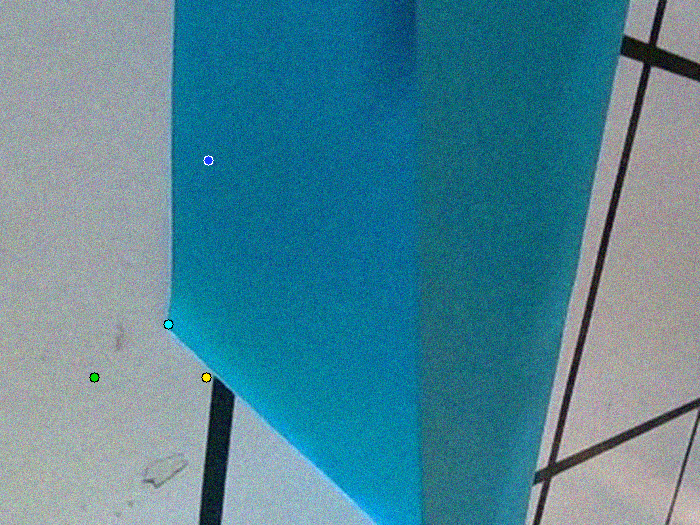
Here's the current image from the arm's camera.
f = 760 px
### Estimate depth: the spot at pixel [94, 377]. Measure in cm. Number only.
9.1

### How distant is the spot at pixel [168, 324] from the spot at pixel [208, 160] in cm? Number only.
2.2

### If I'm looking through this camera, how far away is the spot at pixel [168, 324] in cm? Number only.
9.6

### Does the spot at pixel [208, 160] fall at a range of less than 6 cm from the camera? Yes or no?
No.

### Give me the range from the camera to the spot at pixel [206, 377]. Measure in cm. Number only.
10.2

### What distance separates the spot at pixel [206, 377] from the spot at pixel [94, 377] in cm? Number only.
1.6

